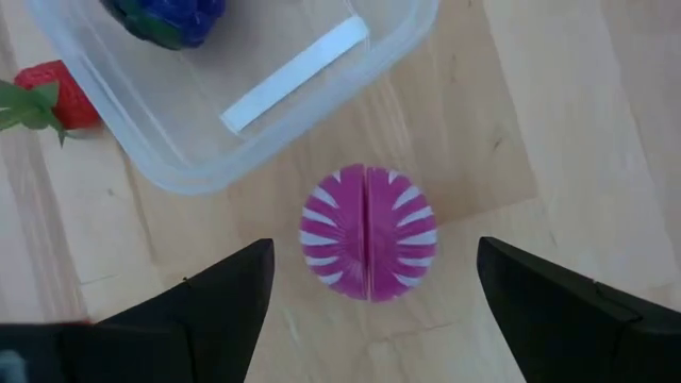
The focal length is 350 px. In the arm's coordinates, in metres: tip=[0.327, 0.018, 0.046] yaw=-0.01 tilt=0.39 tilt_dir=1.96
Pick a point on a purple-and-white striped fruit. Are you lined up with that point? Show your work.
Purple-and-white striped fruit: pixel (367, 233)
Spot straight below the gripper: (377, 246)
Offset right in the image: about -0.003 m
Offset up in the image: about 0.004 m
Image right, in the arm's axes = (cos(yaw), sin(yaw)) = (cos(-0.01), sin(-0.01)) = (1.000, -0.010)
Image up, in the arm's axes = (-sin(yaw), cos(yaw)) = (0.010, 1.000)
Move = offset right * image right + offset up * image up = -0.003 * (1.000, -0.010) + 0.004 * (0.010, 1.000) = (-0.003, 0.004) m
Goal = tip + move = (0.327, 0.018) + (-0.003, 0.004) = (0.324, 0.022) m
Distance to move = sqrt((-0.003)^2 + 0.004^2) = 0.005 m
Lined up (within 0.02 m)? 0.005 < 0.02, so yes
